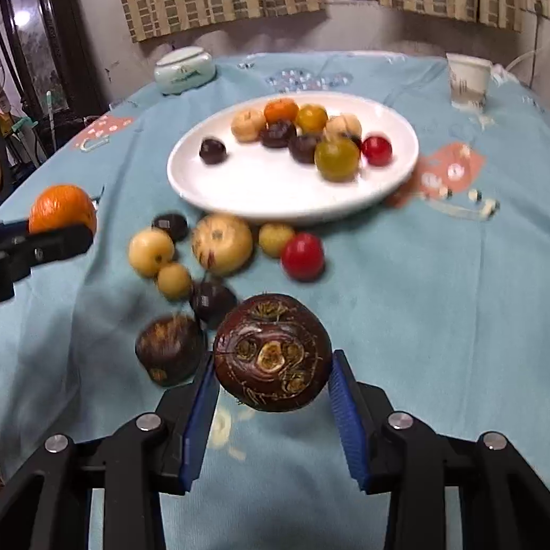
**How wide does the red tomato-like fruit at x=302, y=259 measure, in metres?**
0.029 metres.

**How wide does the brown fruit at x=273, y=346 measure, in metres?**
0.042 metres.

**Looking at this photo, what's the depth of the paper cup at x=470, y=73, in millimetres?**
329 millimetres.

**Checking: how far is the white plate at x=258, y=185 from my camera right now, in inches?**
12.0 inches.

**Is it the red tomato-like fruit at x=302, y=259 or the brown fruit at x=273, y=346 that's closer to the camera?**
The brown fruit.

